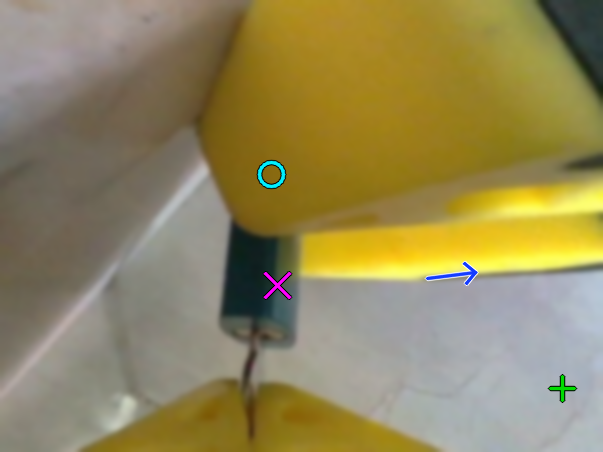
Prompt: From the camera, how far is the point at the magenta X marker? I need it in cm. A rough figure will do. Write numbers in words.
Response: Nine centimetres.

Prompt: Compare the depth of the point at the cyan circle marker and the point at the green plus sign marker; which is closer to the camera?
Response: The point at the cyan circle marker.

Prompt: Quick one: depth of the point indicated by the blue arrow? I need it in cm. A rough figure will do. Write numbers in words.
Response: Twelve centimetres.

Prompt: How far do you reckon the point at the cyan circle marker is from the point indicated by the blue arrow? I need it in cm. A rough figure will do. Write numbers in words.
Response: Seven centimetres.

